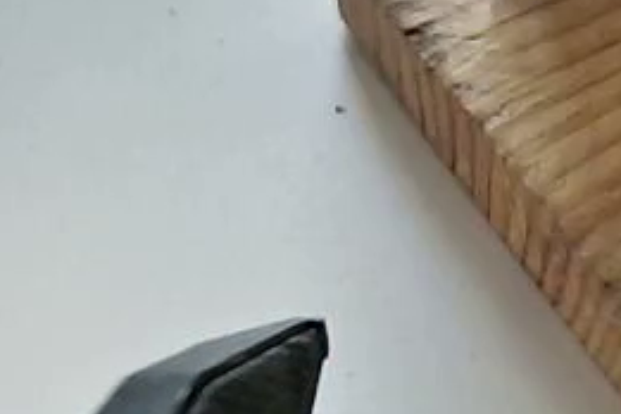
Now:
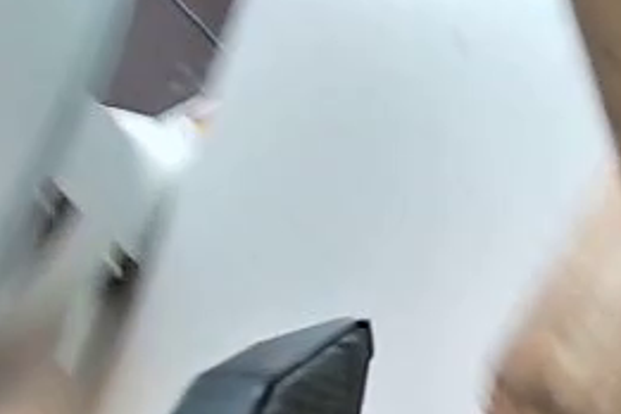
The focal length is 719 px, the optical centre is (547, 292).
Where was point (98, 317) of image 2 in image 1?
out of view
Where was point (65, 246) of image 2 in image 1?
out of view
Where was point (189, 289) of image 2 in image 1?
out of view
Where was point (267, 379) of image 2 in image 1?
on the gripper
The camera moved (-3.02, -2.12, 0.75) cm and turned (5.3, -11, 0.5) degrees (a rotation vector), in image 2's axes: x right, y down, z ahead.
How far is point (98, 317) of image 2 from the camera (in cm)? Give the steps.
In image 1: out of view, so can't triangulate
Depth: about 16.0 cm
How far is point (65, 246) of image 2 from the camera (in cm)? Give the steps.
In image 1: out of view, so can't triangulate
Depth: about 15.2 cm
